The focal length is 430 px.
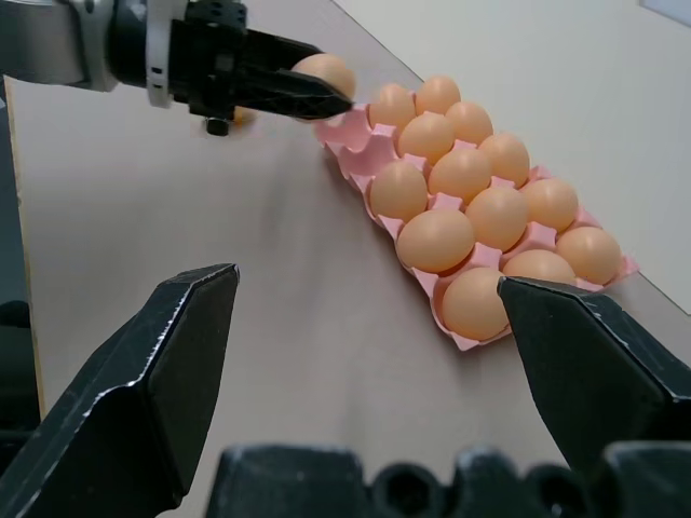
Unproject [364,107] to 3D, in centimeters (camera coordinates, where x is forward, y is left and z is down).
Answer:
(36.5, -2.1, -12.8)

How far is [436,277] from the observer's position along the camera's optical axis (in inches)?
10.07

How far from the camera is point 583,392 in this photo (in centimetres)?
7.2

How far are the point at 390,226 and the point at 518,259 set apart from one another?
82mm

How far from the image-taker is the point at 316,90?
0.261m

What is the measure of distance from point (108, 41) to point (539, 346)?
0.260m

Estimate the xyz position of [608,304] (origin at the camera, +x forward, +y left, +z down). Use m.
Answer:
(0.073, -0.046, 0.008)

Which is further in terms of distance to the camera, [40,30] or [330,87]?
[330,87]

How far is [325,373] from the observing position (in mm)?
249

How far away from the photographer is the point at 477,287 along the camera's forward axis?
0.781 feet

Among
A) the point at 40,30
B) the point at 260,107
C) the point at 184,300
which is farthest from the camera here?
the point at 260,107

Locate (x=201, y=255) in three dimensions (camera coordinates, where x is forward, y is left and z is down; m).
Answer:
(0.298, 0.097, -0.001)

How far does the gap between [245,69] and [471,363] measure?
21.9 cm

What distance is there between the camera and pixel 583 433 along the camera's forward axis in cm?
7.2

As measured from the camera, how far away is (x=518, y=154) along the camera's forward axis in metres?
0.305

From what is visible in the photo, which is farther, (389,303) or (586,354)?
(389,303)

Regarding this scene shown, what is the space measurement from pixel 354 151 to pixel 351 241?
78 millimetres

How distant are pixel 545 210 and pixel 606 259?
0.047 metres

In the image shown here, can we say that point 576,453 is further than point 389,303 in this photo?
No

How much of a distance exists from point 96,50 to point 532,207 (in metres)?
0.277

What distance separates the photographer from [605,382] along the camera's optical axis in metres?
0.067

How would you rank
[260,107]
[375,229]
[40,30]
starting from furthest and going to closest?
[375,229] > [260,107] > [40,30]

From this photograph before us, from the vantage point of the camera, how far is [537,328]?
8.7cm
